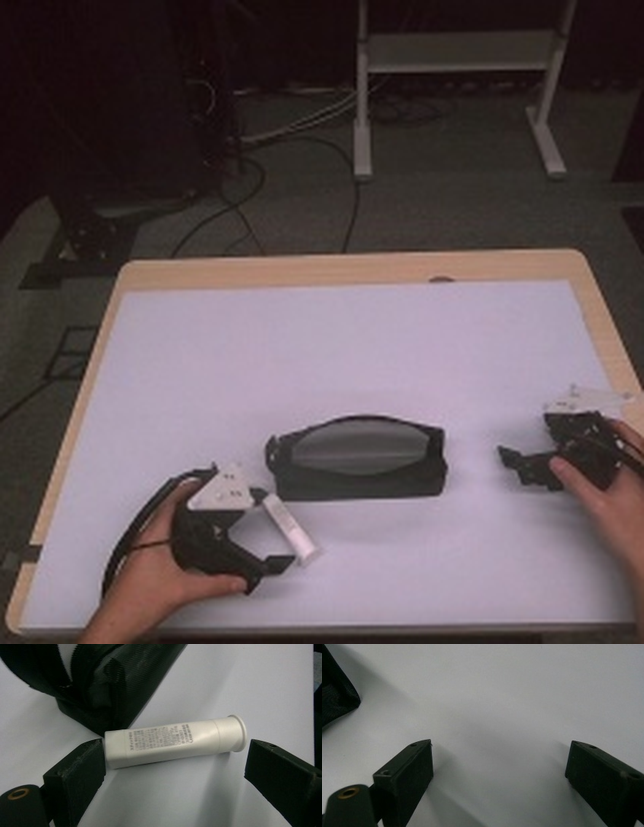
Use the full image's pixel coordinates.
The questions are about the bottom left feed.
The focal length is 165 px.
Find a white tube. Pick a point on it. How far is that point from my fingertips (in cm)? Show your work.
Where the fingertips would meet: pixel (175, 745), depth ≈ 11.2 cm
White tube: pixel (172, 742), depth ≈ 10.2 cm
Ahead = object depth - fingertip depth = 10.2 - 11.2 = -1.0 cm
Right of the fingertips ≈ -0.3 cm
Down from the fingertips ≈ -0.2 cm
Straight-line distance = √(ahead² + right² + down²) = √((-1.0)² + (-0.3)² + (-0.2)²) = 1.1 cm
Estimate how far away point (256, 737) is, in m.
0.136
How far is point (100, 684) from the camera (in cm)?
7.8
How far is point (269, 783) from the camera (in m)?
0.075
